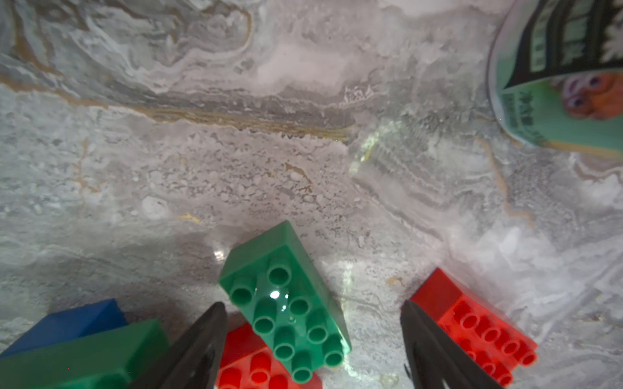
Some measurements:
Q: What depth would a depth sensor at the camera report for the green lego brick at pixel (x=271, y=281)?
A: About 81 mm.
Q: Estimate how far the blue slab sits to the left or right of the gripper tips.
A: 105 mm to the left, roughly.
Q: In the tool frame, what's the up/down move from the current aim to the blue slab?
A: Approximately 3 mm down.
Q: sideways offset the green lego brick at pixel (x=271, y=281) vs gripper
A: 16 mm to the left, approximately.
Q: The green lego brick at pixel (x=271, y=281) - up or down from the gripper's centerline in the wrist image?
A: Needs to go up.
